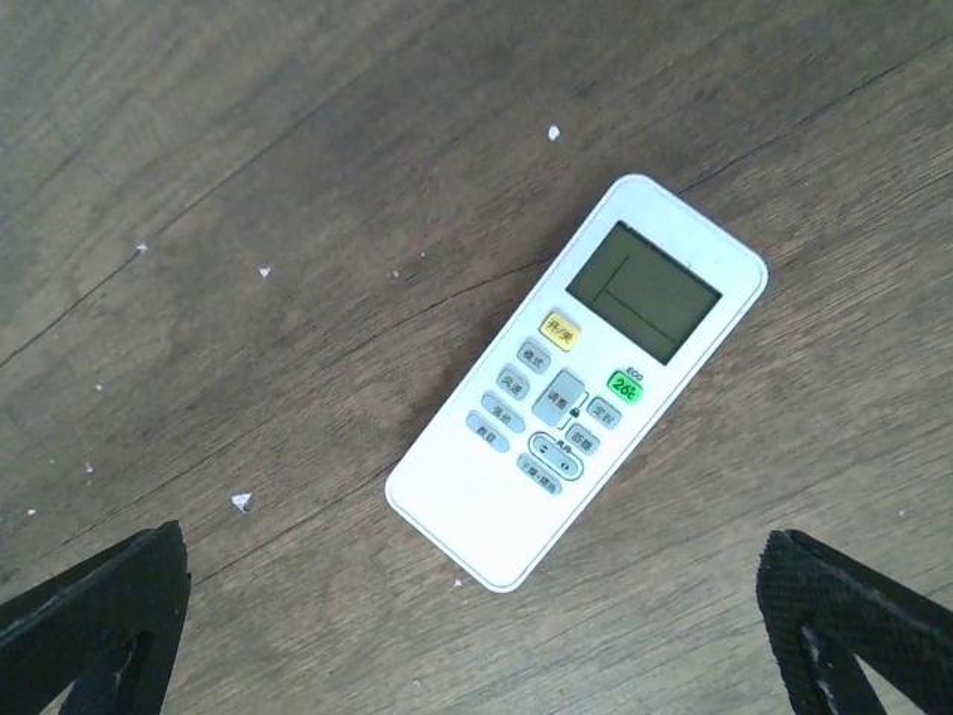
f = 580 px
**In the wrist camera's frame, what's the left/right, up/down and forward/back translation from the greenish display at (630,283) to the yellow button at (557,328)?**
Left: 2.2 centimetres / down: 1.4 centimetres / forward: 0.1 centimetres.

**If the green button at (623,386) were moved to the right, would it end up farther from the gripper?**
Yes.

